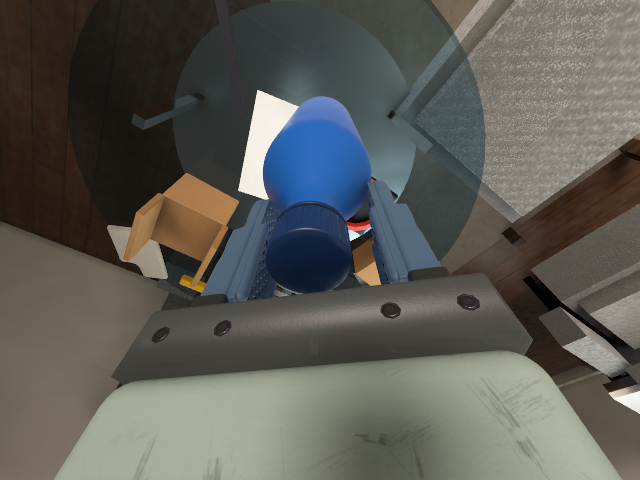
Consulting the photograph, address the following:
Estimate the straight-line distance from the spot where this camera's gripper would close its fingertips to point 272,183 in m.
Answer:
0.036

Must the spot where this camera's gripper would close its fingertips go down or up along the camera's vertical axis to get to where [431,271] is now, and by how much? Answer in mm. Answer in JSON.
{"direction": "down", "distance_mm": 28}

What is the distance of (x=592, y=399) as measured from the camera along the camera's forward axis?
95.77 inches

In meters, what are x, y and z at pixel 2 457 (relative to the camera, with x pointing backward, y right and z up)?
(-1.005, -1.278, -0.876)

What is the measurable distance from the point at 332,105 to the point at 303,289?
0.162 metres

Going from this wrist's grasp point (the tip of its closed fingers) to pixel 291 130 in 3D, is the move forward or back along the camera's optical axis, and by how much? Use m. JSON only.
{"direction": "back", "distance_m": 0.022}

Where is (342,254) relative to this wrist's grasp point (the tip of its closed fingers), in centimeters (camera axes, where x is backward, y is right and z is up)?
(7.0, 0.6, -2.3)

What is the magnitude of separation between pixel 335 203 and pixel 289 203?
2.0cm

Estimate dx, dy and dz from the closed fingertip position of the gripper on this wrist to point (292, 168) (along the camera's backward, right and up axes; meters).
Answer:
(0.034, -0.014, 0.016)

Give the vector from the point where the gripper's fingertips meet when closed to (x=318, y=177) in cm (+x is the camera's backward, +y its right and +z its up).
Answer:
(4.0, -0.2, 1.0)

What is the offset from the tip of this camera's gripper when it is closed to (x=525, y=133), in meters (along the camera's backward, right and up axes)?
(-0.593, 0.613, 0.300)

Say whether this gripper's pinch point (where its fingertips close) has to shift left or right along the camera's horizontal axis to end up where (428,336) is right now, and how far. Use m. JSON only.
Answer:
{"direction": "right", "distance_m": 0.022}

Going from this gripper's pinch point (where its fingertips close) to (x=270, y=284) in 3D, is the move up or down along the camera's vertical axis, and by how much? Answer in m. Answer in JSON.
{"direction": "down", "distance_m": 0.040}

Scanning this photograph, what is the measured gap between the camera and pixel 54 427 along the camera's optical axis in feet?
3.703

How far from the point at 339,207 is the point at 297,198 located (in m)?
0.020

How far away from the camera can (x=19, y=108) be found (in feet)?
3.779

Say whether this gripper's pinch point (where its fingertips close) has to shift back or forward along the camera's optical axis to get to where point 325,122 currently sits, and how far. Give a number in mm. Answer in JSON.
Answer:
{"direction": "back", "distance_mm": 21}

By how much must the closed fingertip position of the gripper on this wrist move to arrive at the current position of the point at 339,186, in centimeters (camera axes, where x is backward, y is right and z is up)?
(3.7, 0.8, 0.7)

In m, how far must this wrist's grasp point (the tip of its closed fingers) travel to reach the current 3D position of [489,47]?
0.785

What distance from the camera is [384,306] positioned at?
6.1 centimetres
